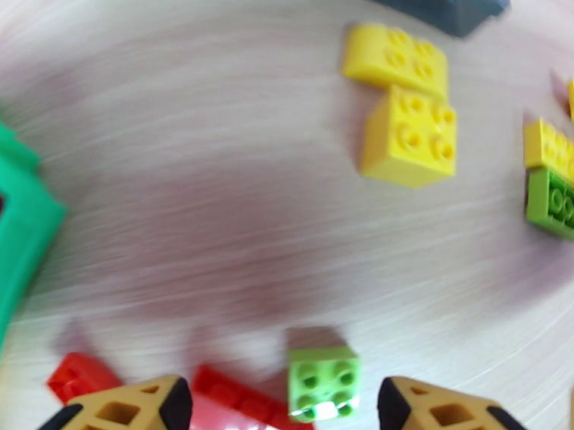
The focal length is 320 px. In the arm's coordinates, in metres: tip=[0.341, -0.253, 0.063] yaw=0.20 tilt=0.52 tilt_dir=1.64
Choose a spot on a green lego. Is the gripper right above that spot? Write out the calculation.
Green lego: at (322, 375)
Spot straight below the gripper: (277, 341)
Gap right in the picture ≈ 0.017 m
Gap up in the picture ≈ -0.010 m
Picture right, in the arm's axes = (cos(yaw), sin(yaw)) = (cos(0.20), sin(0.20)) = (0.980, 0.199)
Picture up, in the arm's axes = (-sin(yaw), cos(yaw)) = (-0.199, 0.980)
Move = gap right × picture right + gap up × picture up = 0.017 × (0.980, 0.199) + (-0.010) × (-0.199, 0.980) = (0.019, -0.006) m
Goal = tip + move = (0.341, -0.253) + (0.019, -0.006) = (0.360, -0.259) m
Distance to move = √(0.019² + (-0.006)²) = 0.01992 m
Lined up (within 0.02 m)? 0.01992 < 0.02, so yes
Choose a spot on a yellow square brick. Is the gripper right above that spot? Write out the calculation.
Yellow square brick: at (410, 128)
Spot straight below the gripper: (277, 341)
Gap right in the picture ≈ 0.048 m
Gap up in the picture ≈ 0.090 m
Picture right, in the arm's axes = (cos(yaw), sin(yaw)) = (cos(0.20), sin(0.20)) = (0.980, 0.199)
Picture up, in the arm's axes = (-sin(yaw), cos(yaw)) = (-0.199, 0.980)
Move = gap right × picture right + gap up × picture up = 0.048 × (0.980, 0.199) + 0.090 × (-0.199, 0.980) = (0.029, 0.098) m
Goal = tip + move = (0.341, -0.253) + (0.029, 0.098) = (0.370, -0.155) m
Distance to move = √(0.029² + 0.098²) = 0.102 m
Lined up (within 0.02 m)? 0.102 ≥ 0.02, so no
